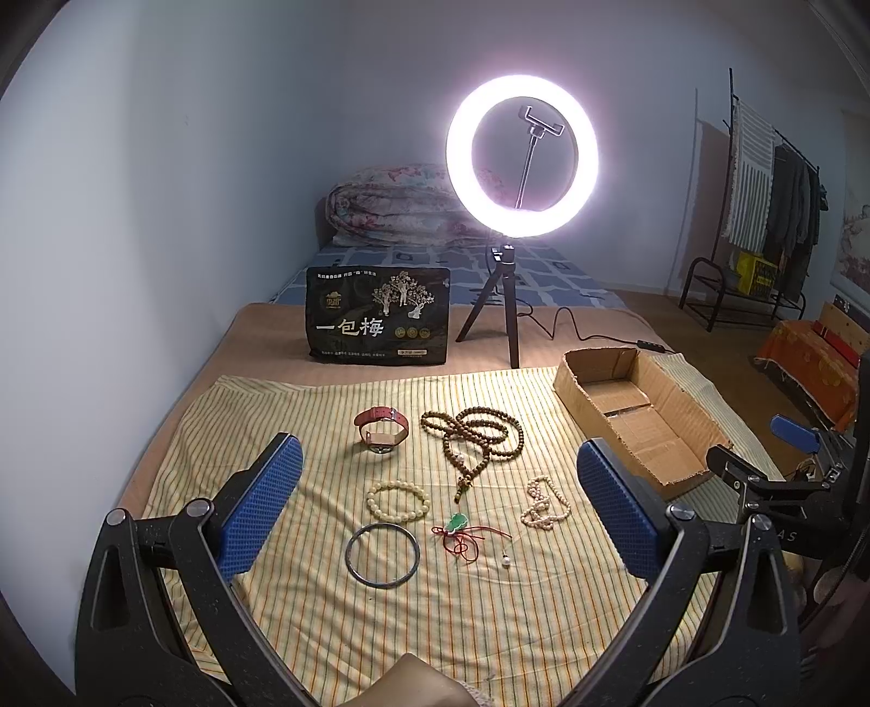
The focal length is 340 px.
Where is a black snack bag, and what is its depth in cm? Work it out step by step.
Location: (378, 315)
Endpoints: (304, 313), (448, 317)
Size in pixels = √((448 − 304)² + (317 − 313)²) = 144 px
Physical size ≈ 23.2 cm
Distance from the camera = focal length × physical size / size in pixels = 340 × 23.2 / 144 = 54.8 cm
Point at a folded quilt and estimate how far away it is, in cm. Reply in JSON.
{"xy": [391, 209], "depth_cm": 118.8}
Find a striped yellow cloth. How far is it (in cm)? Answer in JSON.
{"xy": [489, 625], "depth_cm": 20.7}
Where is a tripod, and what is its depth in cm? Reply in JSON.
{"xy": [509, 308], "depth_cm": 54.6}
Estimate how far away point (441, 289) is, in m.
0.529
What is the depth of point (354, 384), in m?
0.482
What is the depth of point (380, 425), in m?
0.423
